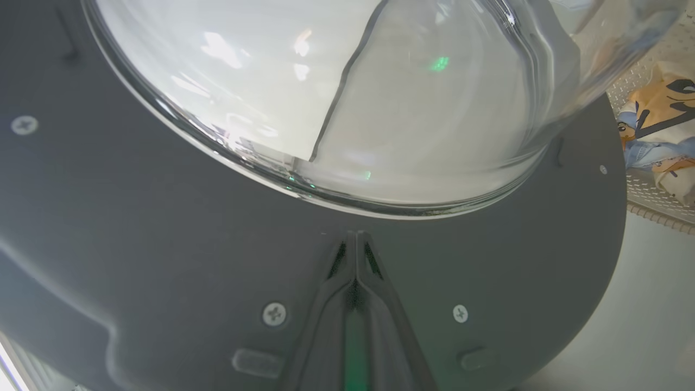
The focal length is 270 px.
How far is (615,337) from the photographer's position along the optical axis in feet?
1.194

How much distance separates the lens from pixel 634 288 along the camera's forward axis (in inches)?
13.96

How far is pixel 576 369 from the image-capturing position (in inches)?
15.53

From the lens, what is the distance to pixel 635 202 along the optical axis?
0.274 m

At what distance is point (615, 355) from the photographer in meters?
0.360
